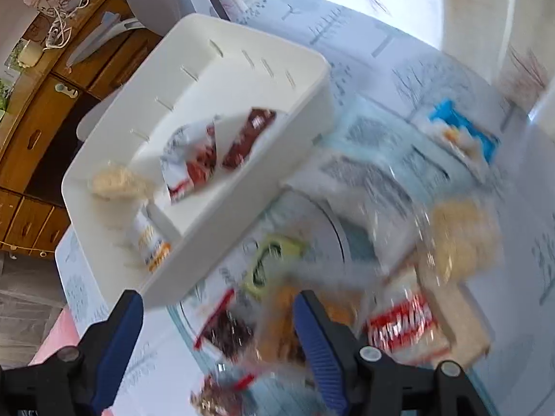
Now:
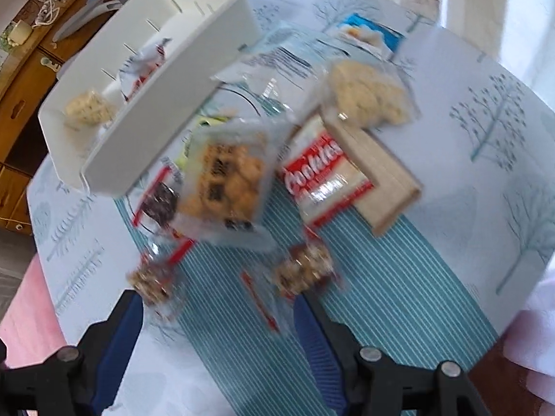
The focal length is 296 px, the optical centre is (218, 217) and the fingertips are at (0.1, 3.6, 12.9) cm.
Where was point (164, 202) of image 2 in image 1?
[229, 331]
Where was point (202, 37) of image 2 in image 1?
[276, 144]
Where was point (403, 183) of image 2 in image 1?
[478, 341]
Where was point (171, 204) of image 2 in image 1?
[238, 335]
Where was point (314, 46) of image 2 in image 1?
[413, 163]
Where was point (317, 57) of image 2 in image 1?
[417, 184]
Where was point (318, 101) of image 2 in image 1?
[414, 247]
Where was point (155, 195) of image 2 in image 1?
[219, 322]
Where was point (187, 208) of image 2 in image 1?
[260, 350]
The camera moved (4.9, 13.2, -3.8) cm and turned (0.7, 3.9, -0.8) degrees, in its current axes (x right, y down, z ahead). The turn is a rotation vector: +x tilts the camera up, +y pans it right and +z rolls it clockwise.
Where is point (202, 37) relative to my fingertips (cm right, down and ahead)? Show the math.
Match in image 1: (276, 144)
Lens distortion: too large to triangulate
Depth by eye ~ 26.9 cm
Right of the camera ~ -1.7 cm
Down from the camera ~ -18.9 cm
From the fingertips = (right, down, depth) - fingertips = (-1.7, -18.9, 26.9) - (0.1, 3.6, 12.9) = (-1.8, -22.5, 14.0) cm
Between the fingers? no
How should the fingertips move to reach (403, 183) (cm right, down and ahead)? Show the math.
Match in image 1: (478, 341)
Lens distortion: too large to triangulate
Depth by eye ~ 20.2 cm
Right of the camera ~ 14.8 cm
Down from the camera ~ -2.7 cm
From the fingertips = (right, down, depth) - fingertips = (14.8, -2.7, 20.2) - (0.1, 3.6, 12.9) = (14.7, -6.3, 7.3) cm
Between the fingers? no
